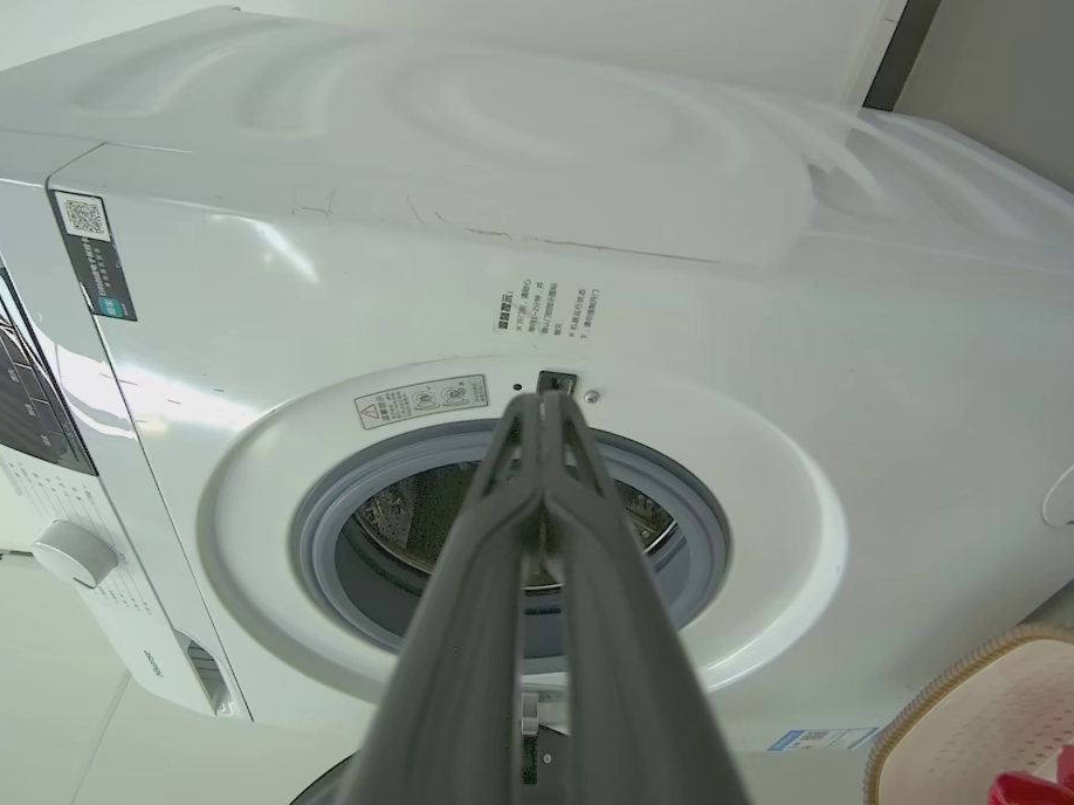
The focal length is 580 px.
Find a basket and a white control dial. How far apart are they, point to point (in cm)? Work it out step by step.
Basket: at (1050, 689), depth: about 40.9 cm
White control dial: at (73, 555), depth: about 40.4 cm
Difference across the image: about 72.1 cm
Depth difference = 40.9 - 40.4 = 0.5 cm
Distance = sqrt(difference across the image^2 + depth difference^2) = sqrt(72.1^2 + 0.5^2) = 72.1 cm
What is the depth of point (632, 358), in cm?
29.9
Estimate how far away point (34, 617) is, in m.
1.113
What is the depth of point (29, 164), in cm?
25.2
